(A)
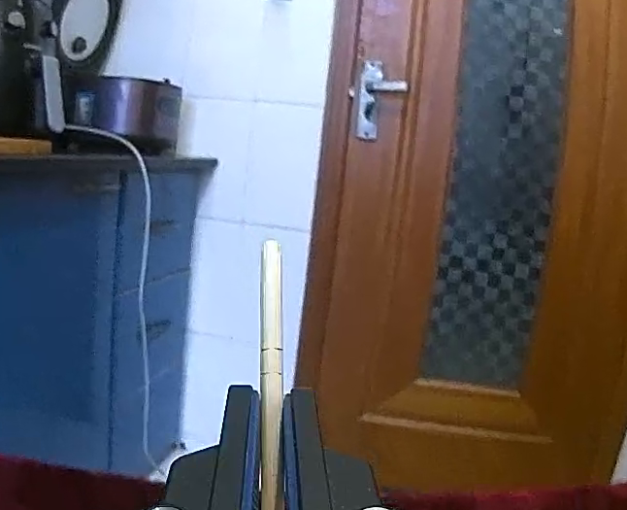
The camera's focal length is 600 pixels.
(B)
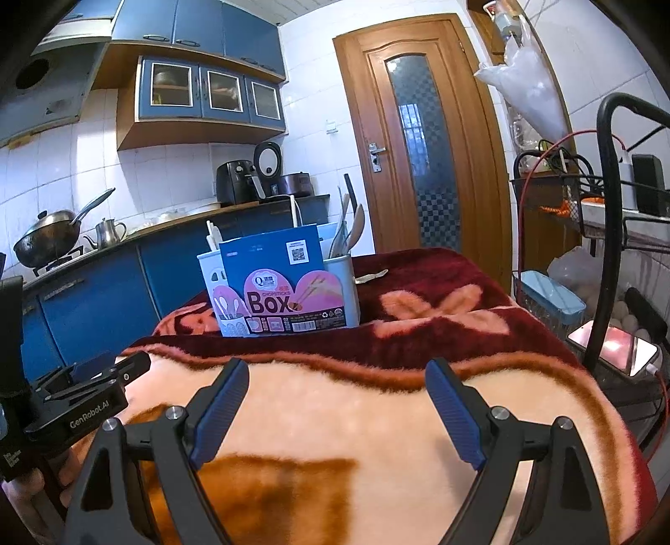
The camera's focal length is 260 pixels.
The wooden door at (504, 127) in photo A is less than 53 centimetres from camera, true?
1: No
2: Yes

1

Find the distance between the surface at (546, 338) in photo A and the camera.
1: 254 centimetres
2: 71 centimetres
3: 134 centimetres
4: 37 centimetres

3

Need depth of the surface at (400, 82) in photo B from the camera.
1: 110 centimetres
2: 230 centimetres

1

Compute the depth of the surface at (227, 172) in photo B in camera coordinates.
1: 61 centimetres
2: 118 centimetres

2

